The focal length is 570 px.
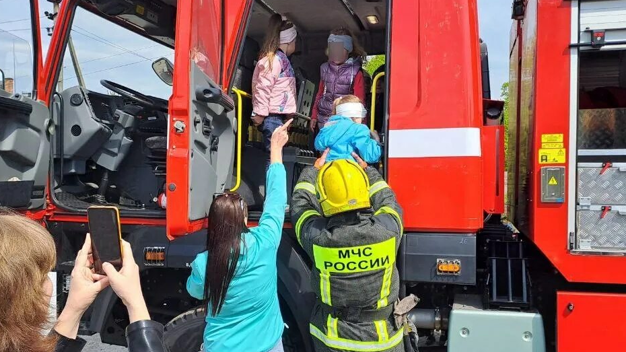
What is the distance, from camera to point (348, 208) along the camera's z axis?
8.93ft

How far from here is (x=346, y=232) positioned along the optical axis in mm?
2758

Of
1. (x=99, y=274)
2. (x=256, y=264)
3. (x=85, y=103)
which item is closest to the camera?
(x=99, y=274)

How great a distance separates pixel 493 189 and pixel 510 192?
1154mm

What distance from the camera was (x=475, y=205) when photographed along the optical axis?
2.91 metres

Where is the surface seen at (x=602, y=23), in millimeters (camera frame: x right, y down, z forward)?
(1399, -736, 2822)

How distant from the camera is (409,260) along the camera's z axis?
296 cm

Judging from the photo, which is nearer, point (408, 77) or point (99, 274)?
point (99, 274)

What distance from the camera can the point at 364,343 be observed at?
2770 millimetres

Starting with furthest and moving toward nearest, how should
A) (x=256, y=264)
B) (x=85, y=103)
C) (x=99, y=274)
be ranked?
(x=85, y=103)
(x=256, y=264)
(x=99, y=274)

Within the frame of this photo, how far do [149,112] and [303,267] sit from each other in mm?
1656

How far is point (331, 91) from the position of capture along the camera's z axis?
12.9 feet

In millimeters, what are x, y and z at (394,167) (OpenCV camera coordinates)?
(423, -45, 3001)

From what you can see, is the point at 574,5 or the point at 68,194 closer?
the point at 574,5

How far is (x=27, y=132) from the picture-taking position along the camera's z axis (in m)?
3.44

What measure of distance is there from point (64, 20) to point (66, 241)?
4.49ft

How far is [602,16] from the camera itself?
2.82m

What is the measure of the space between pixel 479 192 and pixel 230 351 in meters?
1.46

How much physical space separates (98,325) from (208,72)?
5.18ft

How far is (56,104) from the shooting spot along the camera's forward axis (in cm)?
366

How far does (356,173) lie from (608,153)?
1.28 metres

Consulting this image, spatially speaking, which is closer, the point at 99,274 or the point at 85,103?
the point at 99,274

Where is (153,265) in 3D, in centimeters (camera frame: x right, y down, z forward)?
(-90, 51, 321)
